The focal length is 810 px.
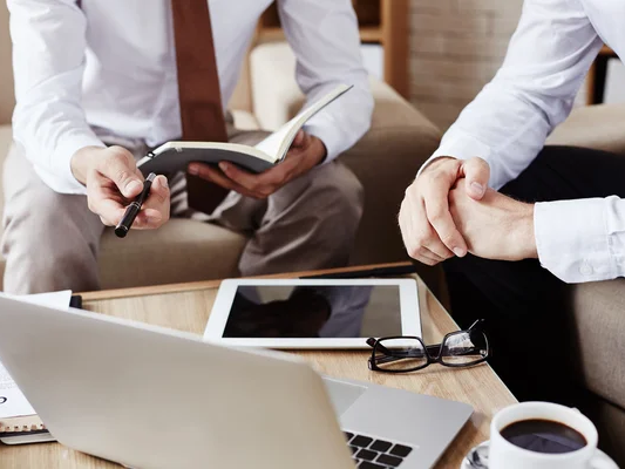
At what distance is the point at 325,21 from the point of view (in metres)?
1.60

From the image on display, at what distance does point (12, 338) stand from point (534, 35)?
92cm

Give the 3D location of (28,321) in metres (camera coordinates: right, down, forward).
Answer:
(-0.24, 0.07, 0.67)

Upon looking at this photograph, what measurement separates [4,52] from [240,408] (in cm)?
156

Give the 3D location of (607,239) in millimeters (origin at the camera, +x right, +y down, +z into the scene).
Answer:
(348, 6, 963)

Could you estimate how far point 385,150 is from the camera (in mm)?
1630

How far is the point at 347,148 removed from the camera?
154 cm

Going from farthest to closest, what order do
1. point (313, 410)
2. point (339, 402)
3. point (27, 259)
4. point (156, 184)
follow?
1. point (27, 259)
2. point (156, 184)
3. point (339, 402)
4. point (313, 410)

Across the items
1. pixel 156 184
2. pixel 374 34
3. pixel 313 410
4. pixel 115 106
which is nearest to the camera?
pixel 313 410

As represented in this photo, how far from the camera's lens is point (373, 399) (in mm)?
843

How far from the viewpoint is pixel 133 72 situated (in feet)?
5.05

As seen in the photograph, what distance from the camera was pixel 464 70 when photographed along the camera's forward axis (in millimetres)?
2781

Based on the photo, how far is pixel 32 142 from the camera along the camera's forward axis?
1.34 m

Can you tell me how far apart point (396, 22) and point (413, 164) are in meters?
1.24

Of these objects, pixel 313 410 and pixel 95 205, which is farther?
pixel 95 205

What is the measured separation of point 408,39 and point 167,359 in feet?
7.77

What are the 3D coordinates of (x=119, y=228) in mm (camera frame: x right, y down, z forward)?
(-242, -8, 1013)

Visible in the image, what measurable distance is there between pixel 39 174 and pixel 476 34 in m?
1.78

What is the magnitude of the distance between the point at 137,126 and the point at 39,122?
251 millimetres

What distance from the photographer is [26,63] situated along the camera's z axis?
139 cm

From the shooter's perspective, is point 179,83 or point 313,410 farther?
point 179,83

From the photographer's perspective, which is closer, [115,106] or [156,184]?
[156,184]

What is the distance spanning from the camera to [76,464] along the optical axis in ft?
2.57
